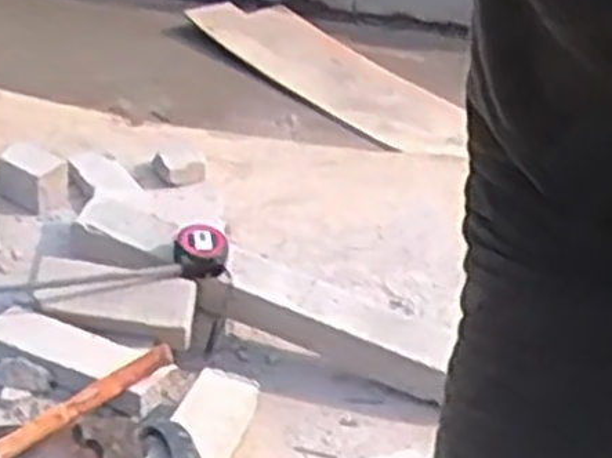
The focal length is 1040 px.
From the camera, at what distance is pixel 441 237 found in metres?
1.809

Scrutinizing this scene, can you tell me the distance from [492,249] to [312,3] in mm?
2555

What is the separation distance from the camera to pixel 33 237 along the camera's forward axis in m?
1.789

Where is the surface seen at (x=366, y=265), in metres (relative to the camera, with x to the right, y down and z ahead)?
(0.102, 0.062, 1.735)

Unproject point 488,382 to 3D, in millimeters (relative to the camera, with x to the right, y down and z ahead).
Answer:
(66, 55, 367)

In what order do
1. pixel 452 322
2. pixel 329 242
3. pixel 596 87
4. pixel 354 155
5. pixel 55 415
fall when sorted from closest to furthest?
1. pixel 596 87
2. pixel 55 415
3. pixel 452 322
4. pixel 329 242
5. pixel 354 155

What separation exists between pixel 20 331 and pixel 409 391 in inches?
20.87

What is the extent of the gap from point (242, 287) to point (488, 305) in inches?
41.63

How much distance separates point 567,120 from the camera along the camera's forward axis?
0.312 metres

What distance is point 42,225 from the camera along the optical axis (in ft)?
5.954

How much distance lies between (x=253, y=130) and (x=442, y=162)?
426mm

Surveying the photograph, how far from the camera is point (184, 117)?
7.410 feet

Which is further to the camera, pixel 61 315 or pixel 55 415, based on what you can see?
pixel 61 315

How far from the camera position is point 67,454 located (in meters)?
1.179

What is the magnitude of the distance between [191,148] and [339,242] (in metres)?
0.427

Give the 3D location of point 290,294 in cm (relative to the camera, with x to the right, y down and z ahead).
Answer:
(-2.1, 9.1, 141.9)

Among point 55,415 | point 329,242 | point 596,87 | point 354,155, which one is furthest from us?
point 354,155

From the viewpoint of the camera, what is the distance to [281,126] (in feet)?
7.441

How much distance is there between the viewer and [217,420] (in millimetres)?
1277

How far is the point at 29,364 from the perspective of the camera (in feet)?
4.292

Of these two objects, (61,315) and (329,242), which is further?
(329,242)

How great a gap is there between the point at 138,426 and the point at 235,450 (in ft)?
0.477
